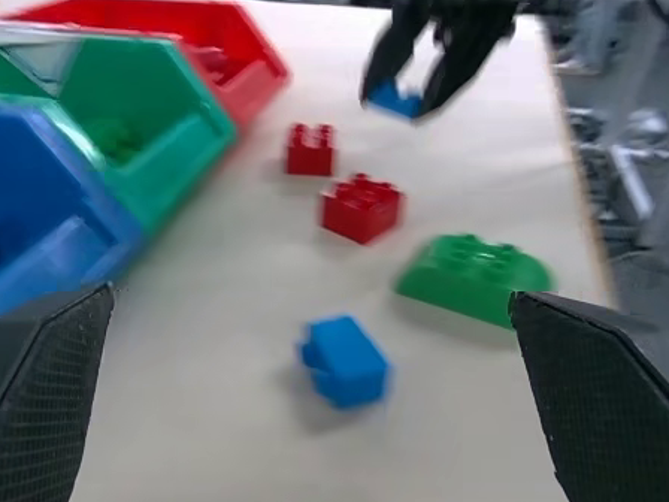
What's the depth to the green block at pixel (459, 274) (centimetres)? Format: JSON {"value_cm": 24.5}
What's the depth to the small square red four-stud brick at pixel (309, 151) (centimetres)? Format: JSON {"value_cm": 35.2}
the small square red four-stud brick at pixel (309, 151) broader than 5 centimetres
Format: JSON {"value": false}
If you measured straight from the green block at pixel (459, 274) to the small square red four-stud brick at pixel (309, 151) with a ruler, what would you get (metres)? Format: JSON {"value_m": 0.140}
